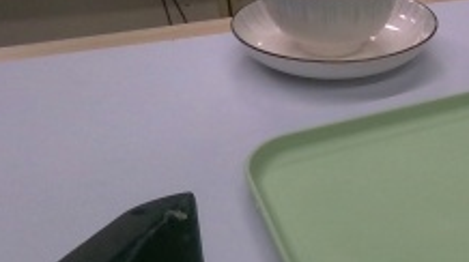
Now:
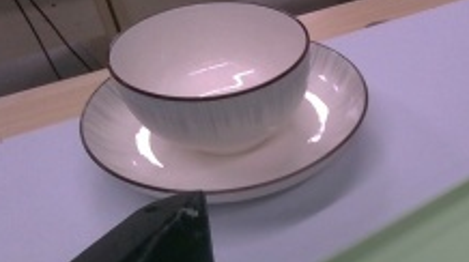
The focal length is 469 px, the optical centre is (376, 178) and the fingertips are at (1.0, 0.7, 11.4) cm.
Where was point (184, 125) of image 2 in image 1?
[305, 15]
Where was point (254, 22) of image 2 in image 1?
out of view
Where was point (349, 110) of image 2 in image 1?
[421, 31]
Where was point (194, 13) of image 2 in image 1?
out of view
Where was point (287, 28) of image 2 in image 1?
out of view
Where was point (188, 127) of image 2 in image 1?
[307, 17]
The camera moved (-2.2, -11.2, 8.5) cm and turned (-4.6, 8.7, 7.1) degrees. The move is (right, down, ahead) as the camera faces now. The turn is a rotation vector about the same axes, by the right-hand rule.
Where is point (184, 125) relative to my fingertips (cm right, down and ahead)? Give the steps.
In image 1: (305, 15)
Lens distortion: small
With the camera's turn undone = (305, 15) rotated by (4.6, -8.7, -7.1) degrees = (203, -20)
Disparity in y = -20 - 125 = -145 px
Pixels from centre = -20 - 178 = -198 px
Depth = (focal length * move down - pixels from centre * move ahead) / disparity = (469 * (-11.2) - (-198) * 8.5) / (-145) = (-5252.8 - (-1683)) / (-145) = -3569.8 / (-145) = 24.6 cm
Right of the camera = (x - centre x) * depth / focal length = (184 - 376) * 24.6 / 469 = -10.1 cm
Down from the camera = (y - centre y) * depth / focal length = (125 - 178) * 24.6 / 469 = -2.8 cm
From the fingertips = (right, down, depth) - fingertips = (-10.1, -2.8, 24.6) - (1.0, 0.7, 11.4) = (-11.1, -3.5, 13.2) cm
Between the fingers? no
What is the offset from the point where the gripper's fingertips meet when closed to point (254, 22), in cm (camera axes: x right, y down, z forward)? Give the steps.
In image 1: out of view, so can't triangulate
Estimated depth: about 30.7 cm
Right of the camera = (x - centre x) * depth / focal length = (254 - 376) * 30.7 / 469 = -8.0 cm
Down from the camera = (y - centre y) * depth / focal length = (22 - 178) * 30.7 / 469 = -10.2 cm
From the fingertips = (right, down, depth) - fingertips = (-8.0, -10.2, 30.7) - (1.0, 0.7, 11.4) = (-9.0, -10.9, 19.3) cm
Between the fingers? no
